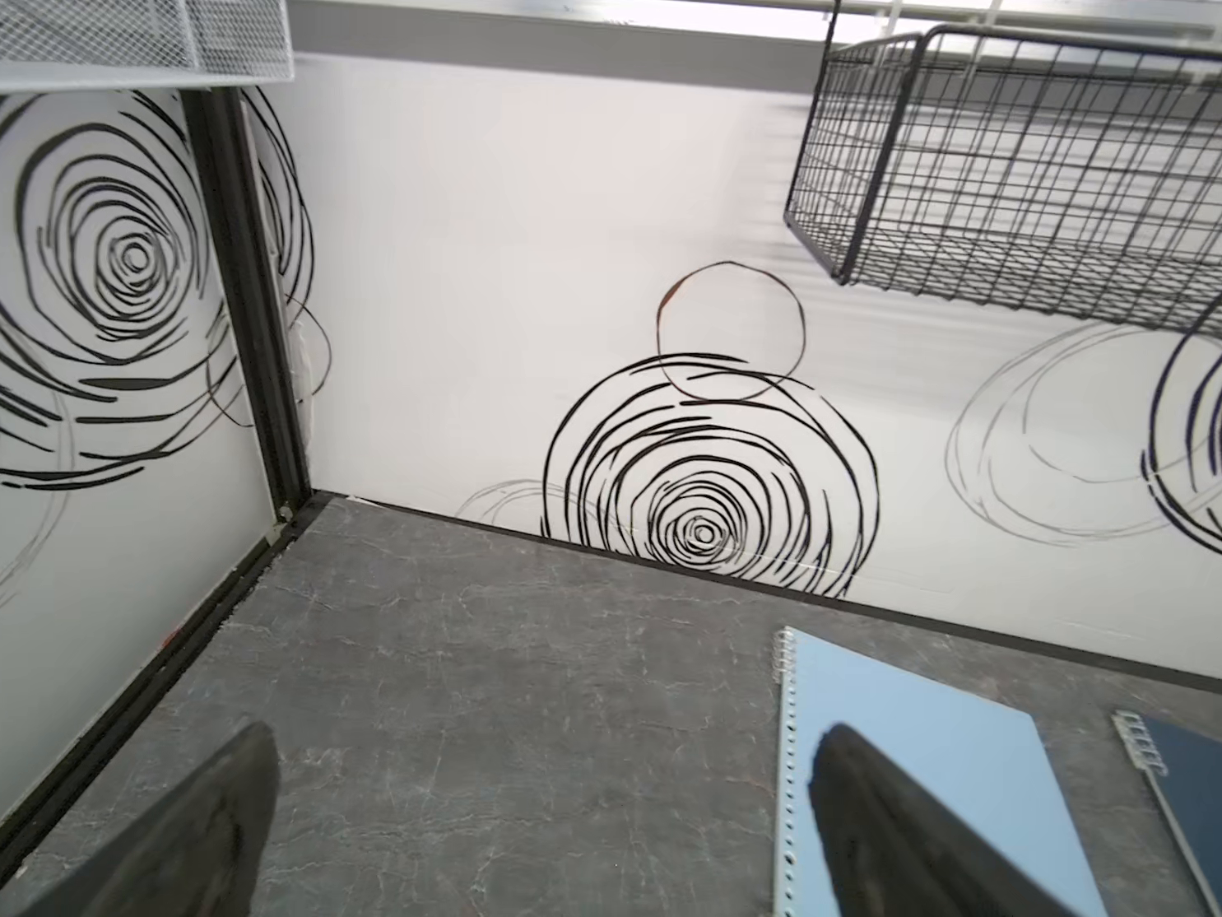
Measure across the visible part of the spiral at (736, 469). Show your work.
Real size ≈ 29.7 cm
Edge pixels: (558, 428), (878, 502)
Size in pixels = √((878 − 558)² + (502 − 428)²) = 328 px
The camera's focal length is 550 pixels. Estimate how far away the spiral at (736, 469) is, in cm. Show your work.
Depth = focal length × real size ÷ size in pixels = 550 × 29.7 ÷ 328 = 49.8 cm
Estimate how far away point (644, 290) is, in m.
0.461
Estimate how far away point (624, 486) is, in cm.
54.6
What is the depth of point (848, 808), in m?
0.083
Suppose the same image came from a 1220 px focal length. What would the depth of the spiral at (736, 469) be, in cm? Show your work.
Depth = focal length × real size ÷ size in pixels = 1220 × 29.7 ÷ 328 = 110.5 cm
